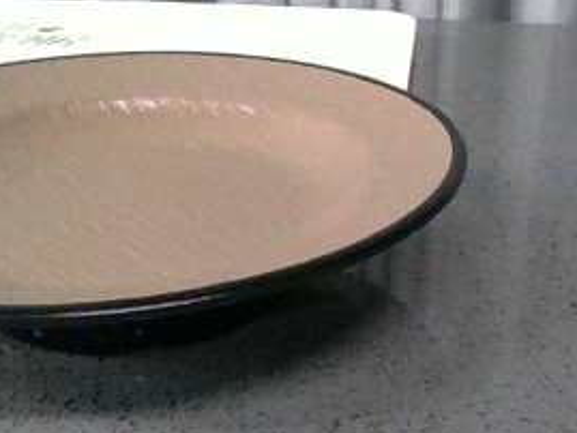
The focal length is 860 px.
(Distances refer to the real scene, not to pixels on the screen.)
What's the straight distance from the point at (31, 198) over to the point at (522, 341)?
Roughly 0.181 m

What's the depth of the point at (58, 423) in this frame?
Roughly 0.230 m

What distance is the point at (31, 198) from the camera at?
Roughly 0.320 m

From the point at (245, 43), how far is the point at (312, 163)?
Roughly 0.297 m

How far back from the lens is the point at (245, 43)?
Roughly 0.606 m

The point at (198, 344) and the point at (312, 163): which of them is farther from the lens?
The point at (312, 163)

